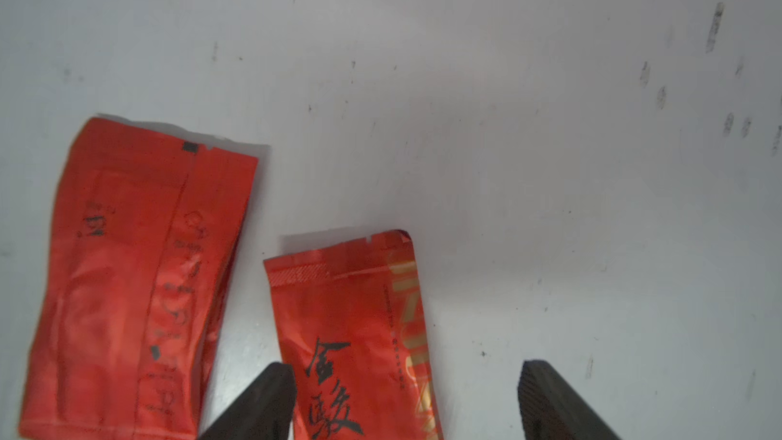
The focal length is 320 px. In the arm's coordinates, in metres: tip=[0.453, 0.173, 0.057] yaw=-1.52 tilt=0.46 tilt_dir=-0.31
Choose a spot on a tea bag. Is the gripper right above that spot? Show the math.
Tea bag: at (352, 352)
Spot straight below the gripper: (374, 322)
Offset right in the image: about -0.008 m
Offset up in the image: about -0.010 m
Image right, in the arm's axes = (cos(yaw), sin(yaw)) = (cos(-1.52), sin(-1.52)) = (0.051, -0.999)
Image up, in the arm's axes = (-sin(yaw), cos(yaw)) = (0.999, 0.051)
Move = offset right * image right + offset up * image up = -0.008 * (0.051, -0.999) + (-0.010) * (0.999, 0.051) = (-0.010, 0.007) m
Target = tip + move = (0.453, 0.173) + (-0.010, 0.007) = (0.443, 0.180) m
Length of the move = sqrt((-0.010)^2 + 0.007^2) = 0.012 m
Lined up (within 0.02 m)? 0.012 < 0.02, so yes
